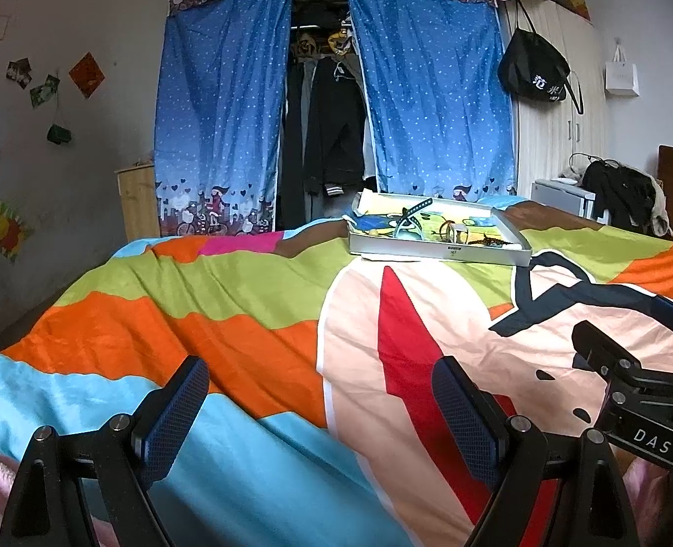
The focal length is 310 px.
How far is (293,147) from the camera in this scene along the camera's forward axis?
45.52 inches

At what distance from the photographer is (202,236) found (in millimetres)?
731

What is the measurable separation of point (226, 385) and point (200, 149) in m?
1.197

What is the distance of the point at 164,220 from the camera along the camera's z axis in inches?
47.62

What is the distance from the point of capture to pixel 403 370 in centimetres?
37.2

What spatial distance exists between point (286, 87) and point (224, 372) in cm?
114.9

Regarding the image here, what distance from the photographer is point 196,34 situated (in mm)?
934

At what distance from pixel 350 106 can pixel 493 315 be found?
3.505ft

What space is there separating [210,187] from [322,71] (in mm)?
699

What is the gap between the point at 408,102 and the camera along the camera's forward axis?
1092 millimetres

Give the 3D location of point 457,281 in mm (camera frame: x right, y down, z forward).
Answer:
(200, 13, 474)

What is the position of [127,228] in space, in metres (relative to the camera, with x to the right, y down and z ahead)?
(-1.205, -0.266, 1.451)

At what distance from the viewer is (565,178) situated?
1097mm

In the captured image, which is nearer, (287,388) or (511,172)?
(287,388)

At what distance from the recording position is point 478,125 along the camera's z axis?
41.96 inches

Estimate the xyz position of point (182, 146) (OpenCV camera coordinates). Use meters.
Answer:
(-0.681, -0.574, 1.148)

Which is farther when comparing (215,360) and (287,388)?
(215,360)

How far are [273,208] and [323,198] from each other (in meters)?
0.242

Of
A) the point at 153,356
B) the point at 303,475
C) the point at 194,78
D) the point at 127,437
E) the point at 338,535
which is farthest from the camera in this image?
the point at 194,78

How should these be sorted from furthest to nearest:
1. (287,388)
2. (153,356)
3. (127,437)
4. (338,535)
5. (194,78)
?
(194,78) → (153,356) → (287,388) → (338,535) → (127,437)

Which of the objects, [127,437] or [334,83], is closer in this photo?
[127,437]

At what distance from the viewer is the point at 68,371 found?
10.51 inches

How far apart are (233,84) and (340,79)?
1.499 ft
